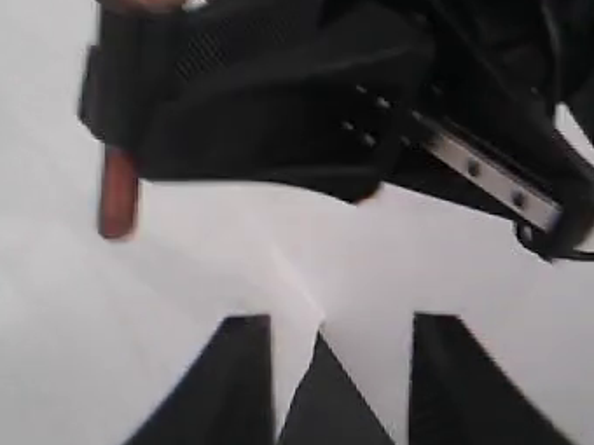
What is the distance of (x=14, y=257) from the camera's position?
0.504m

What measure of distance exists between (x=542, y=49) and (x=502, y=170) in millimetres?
48

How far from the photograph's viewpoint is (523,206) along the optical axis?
0.664 feet

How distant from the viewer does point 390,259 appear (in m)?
0.818

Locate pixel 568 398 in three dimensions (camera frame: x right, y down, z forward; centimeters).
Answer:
(25.4, 16.4, 81.9)

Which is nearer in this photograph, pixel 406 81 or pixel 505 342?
pixel 406 81

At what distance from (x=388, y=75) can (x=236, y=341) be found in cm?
11.6

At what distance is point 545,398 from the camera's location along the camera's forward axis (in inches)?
32.48

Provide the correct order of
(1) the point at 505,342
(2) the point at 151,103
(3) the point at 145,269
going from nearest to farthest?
(2) the point at 151,103
(3) the point at 145,269
(1) the point at 505,342

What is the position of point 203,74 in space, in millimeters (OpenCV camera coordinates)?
(-22, -34, 199)

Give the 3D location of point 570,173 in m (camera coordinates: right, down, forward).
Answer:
(0.066, -0.012, 0.205)

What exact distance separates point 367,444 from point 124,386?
339 mm

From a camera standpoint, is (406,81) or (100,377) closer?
(406,81)

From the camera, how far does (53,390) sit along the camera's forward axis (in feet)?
1.563

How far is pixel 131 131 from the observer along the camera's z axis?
200mm

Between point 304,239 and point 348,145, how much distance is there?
2.044 ft

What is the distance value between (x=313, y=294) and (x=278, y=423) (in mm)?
193

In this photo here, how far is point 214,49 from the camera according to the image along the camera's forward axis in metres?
0.200

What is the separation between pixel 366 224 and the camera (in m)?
0.814

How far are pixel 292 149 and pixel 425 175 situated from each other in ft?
0.113

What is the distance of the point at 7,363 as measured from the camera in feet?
1.507

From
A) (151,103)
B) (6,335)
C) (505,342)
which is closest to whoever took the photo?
(151,103)
